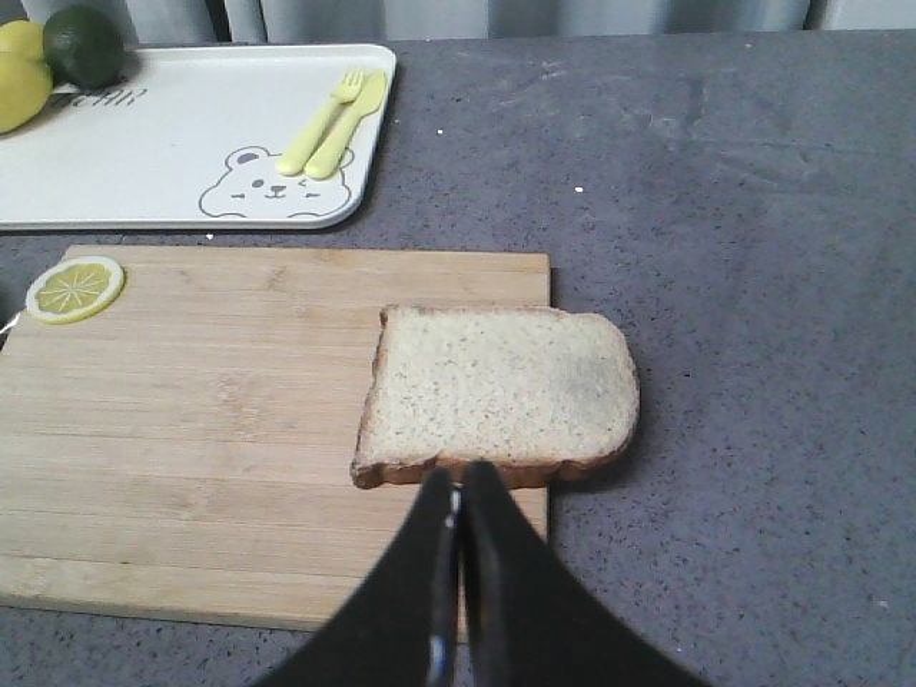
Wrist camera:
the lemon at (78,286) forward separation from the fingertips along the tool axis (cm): 33
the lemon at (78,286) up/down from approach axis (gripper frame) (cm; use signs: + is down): 6
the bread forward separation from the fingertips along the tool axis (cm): 23
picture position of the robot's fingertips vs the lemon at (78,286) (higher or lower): lower
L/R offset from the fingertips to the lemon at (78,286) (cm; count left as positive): 24
